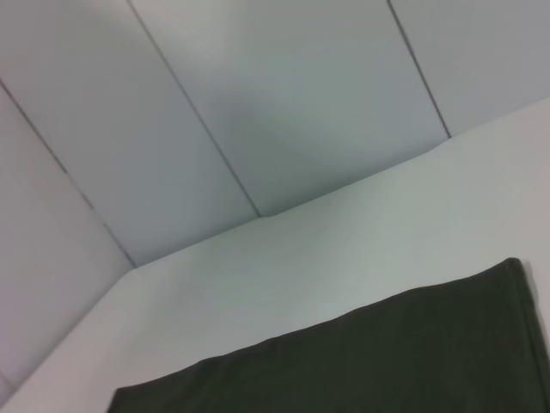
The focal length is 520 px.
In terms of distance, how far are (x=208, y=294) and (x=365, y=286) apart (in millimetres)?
320

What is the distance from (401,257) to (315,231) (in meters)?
0.23

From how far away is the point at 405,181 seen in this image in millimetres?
808

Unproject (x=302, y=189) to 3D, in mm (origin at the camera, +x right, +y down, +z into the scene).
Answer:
(41, -36, 964)

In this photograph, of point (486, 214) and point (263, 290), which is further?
point (263, 290)

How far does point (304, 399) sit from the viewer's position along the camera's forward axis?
48.4cm

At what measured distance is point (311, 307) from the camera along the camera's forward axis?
2.048 ft

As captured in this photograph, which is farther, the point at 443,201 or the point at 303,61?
the point at 303,61

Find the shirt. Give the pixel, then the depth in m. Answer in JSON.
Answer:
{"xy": [361, 362], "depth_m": 0.486}

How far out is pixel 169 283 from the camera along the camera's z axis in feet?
3.26

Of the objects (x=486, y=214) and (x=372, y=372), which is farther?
(x=486, y=214)

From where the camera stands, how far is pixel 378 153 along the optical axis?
0.88m

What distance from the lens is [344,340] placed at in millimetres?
532

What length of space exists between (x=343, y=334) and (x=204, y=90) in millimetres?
558

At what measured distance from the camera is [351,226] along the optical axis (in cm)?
77.1

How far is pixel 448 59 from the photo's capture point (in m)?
0.79

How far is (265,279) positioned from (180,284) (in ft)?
0.80

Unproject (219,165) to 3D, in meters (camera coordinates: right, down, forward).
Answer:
(-0.116, -0.084, 1.001)
